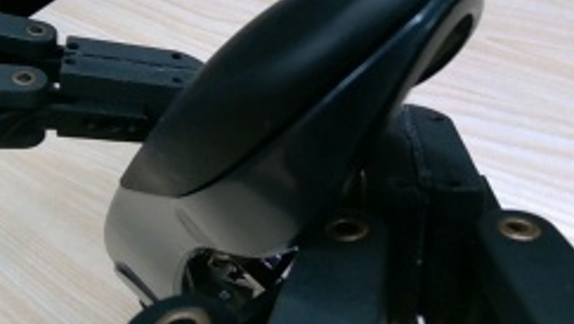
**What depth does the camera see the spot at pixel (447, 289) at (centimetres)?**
Approximately 7.9 cm

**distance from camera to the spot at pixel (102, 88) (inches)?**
Approximately 5.6 in

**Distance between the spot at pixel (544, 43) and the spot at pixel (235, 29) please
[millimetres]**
Approximately 233 mm

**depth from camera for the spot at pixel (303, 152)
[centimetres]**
Approximately 6.8 cm

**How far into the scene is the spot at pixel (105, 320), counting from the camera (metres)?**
Approximately 0.278 m

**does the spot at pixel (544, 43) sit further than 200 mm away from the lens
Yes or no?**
Yes

